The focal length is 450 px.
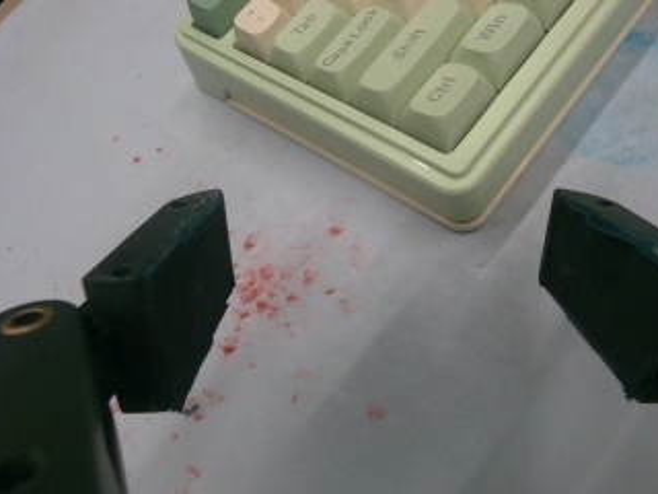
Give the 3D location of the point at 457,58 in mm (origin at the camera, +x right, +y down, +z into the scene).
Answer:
(36, -52, 122)

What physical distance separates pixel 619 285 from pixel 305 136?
0.368ft

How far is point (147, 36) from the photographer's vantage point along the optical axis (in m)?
0.25

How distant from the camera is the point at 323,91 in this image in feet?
0.46

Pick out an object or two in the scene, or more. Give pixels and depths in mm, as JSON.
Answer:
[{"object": "Ctrl key", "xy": [447, 97], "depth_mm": 114}]

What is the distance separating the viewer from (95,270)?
76 millimetres

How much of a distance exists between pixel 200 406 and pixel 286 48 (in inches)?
4.51

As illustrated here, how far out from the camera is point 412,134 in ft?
0.40

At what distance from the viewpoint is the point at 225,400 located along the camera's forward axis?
5.36 inches

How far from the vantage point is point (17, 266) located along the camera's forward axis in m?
0.20

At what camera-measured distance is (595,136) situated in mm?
123

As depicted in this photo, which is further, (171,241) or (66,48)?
(66,48)

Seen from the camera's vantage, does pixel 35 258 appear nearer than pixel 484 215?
No

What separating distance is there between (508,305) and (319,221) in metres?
0.07

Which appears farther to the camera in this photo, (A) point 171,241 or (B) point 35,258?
(B) point 35,258

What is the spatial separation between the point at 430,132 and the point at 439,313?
0.05 meters

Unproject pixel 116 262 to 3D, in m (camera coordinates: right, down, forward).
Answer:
(-0.036, 0.003, 0.078)

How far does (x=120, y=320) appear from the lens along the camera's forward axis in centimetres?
7.5
